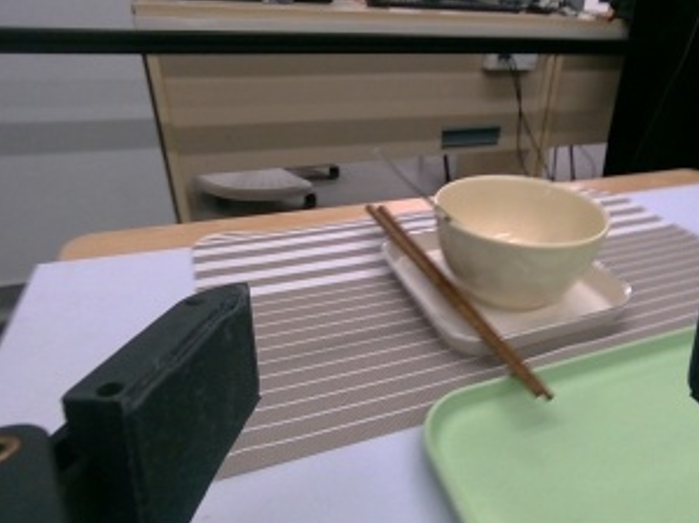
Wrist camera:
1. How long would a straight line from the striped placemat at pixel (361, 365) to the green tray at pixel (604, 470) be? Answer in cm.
14 centimetres.
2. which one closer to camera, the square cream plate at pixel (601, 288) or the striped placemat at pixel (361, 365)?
The striped placemat.
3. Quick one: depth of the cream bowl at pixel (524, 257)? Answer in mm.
304 millimetres.
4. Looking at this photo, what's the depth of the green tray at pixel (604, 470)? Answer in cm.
24 centimetres.
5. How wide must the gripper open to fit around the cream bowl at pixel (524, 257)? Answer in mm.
101 millimetres.
